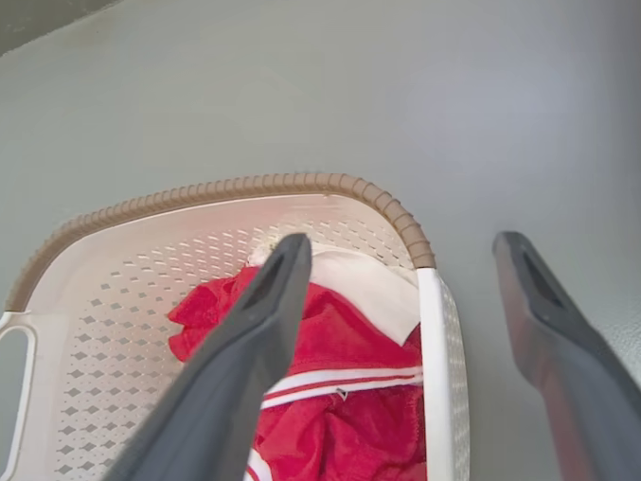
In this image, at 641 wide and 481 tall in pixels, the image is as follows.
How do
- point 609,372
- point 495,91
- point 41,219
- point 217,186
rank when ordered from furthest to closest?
point 41,219
point 495,91
point 217,186
point 609,372

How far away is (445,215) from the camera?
34.2cm

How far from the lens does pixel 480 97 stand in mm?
353

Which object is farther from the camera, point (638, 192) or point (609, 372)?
point (638, 192)

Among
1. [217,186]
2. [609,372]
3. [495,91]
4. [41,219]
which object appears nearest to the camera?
[609,372]

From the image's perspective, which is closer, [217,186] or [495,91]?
[217,186]

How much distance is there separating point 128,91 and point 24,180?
0.18m

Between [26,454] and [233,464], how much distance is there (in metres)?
0.31

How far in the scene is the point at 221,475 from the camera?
0.07 meters

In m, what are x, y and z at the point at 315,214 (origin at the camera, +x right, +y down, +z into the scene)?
(-0.002, -0.015, 0.274)

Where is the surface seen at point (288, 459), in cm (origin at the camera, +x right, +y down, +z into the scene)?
(-1.7, 12.5, 27.7)

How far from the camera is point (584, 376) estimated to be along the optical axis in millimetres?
69

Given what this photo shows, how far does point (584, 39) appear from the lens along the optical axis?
12.64 inches

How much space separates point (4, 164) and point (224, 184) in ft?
1.75

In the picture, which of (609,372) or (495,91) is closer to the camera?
(609,372)

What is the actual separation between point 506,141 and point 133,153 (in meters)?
0.40

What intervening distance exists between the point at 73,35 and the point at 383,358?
641 millimetres

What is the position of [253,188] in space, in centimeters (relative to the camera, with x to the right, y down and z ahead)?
(-3.6, -2.8, 26.1)

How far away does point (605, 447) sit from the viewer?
5.9 centimetres

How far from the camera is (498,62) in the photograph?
0.35 metres

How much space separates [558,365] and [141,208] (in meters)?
0.27

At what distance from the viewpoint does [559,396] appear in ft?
0.23

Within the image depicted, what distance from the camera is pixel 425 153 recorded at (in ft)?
1.19
